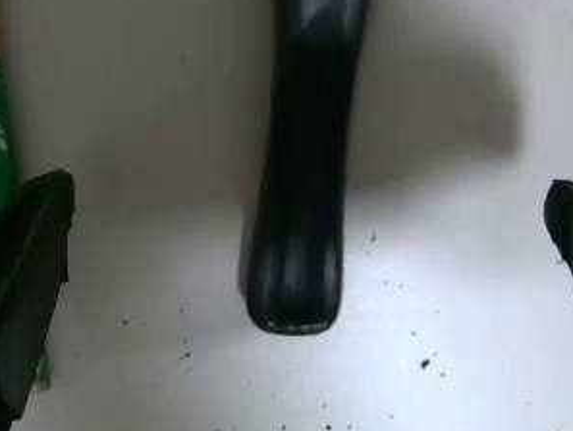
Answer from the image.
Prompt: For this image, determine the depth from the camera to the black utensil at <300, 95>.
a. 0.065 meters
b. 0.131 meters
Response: b

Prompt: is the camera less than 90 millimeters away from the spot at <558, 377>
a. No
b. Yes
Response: a

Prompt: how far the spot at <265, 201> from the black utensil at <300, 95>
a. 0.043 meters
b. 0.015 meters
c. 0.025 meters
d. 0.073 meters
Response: c

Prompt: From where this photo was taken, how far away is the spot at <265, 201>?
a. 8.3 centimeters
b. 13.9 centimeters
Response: b

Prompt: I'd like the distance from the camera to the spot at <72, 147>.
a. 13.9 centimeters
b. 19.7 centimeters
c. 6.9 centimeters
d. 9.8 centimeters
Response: a

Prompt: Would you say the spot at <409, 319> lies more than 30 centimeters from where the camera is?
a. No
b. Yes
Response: a

